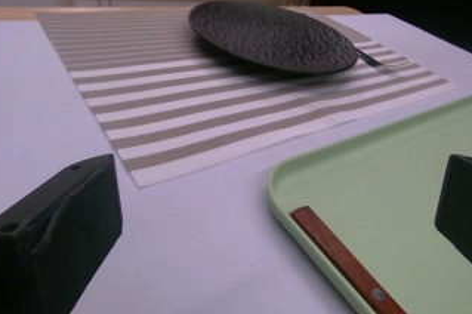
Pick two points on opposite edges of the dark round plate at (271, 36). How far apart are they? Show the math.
Actual size ≈ 20.2 cm
Opposite edges: (190, 14), (355, 59)
Size in the image = √((355 - 190)² + (59 - 14)²) = 171 px
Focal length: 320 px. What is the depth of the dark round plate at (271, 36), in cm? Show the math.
Depth = focal length · actual size / size in the image = 320 · 20.2 / 171 = 37.8 cm
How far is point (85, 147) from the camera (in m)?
0.214
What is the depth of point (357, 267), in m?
0.169
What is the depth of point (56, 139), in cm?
21.3
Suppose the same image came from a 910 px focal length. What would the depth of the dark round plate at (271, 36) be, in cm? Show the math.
Depth = focal length · actual size / size in the image = 910 · 20.2 / 171 = 107.5 cm
